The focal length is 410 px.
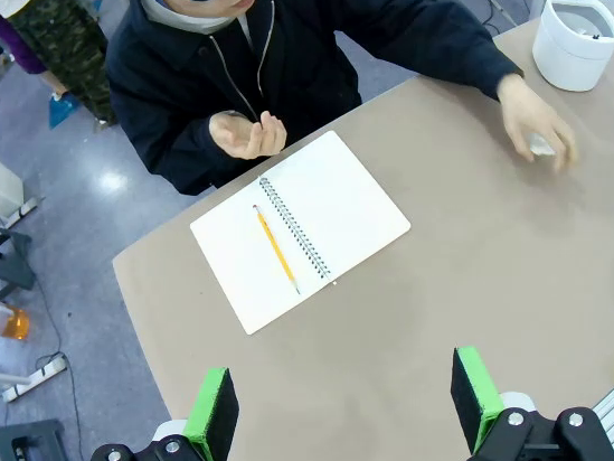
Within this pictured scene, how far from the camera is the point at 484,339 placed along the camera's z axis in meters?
0.498

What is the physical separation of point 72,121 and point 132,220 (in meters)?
0.926

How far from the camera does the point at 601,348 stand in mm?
454

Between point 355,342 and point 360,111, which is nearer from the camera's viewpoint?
point 355,342

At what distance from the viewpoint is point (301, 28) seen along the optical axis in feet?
2.054

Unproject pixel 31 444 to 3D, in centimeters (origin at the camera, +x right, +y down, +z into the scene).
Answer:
(-133.2, 102.0, 143.3)

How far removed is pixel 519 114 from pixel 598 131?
0.211 metres

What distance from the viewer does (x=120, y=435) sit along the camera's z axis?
54.57 inches

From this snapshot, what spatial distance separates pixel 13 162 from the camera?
6.870 feet

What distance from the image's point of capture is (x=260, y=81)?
65.0 cm

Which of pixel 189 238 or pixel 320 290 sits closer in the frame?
pixel 320 290

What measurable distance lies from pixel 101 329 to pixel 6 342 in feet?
2.326

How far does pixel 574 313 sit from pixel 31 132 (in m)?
2.831

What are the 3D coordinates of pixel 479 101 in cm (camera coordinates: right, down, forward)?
(29.1, -22.1, 62.2)

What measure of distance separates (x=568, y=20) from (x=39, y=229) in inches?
91.58

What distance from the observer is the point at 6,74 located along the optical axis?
2.560 meters

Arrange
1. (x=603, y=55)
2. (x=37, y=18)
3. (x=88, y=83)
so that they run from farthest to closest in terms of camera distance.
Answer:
(x=88, y=83), (x=37, y=18), (x=603, y=55)

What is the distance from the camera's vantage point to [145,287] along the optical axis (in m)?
0.621

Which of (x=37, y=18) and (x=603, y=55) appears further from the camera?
(x=37, y=18)

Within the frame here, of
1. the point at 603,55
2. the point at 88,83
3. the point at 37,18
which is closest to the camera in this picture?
the point at 603,55

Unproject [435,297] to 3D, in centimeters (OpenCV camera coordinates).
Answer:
(17.6, 9.0, 53.1)

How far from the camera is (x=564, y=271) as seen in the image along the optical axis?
1.654 ft

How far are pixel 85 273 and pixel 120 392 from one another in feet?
1.900
